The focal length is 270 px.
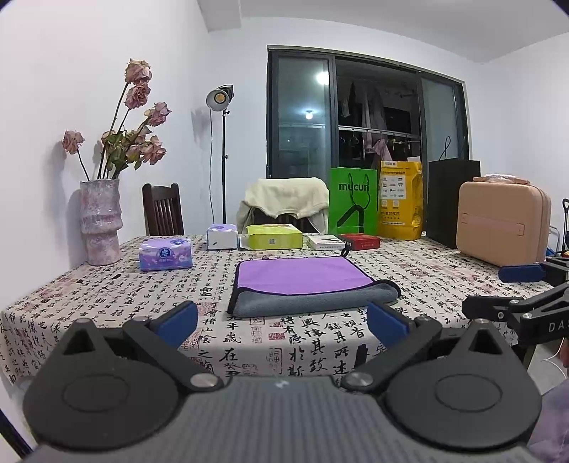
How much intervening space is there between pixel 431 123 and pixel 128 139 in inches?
114.25

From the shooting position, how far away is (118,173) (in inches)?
25.33

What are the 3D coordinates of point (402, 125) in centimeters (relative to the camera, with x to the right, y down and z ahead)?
(177.3, -165.3, 341.4)

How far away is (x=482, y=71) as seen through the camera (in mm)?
2221

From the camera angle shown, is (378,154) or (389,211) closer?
(389,211)

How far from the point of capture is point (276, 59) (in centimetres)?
218.1

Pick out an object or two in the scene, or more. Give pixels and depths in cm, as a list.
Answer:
- green bag (352, 201): 95.5 cm
- tan case (501, 223): 52.8 cm
- yellow bag (400, 199): 94.5 cm
- patterned tablecloth (107, 303): 40.6 cm

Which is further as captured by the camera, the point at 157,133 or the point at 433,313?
the point at 157,133

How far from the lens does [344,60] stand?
7.459 ft

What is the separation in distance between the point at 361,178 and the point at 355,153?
273.6 cm

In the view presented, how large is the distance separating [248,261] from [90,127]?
26.11 inches

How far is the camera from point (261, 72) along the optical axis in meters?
2.122

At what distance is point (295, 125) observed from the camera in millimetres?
2377

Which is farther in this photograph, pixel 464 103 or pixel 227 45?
pixel 464 103

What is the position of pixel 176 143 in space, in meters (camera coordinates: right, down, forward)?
(-0.684, -0.607, 1.547)

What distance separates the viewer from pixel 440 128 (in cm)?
243.0

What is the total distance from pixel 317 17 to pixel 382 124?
1829 mm

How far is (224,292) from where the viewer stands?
493mm
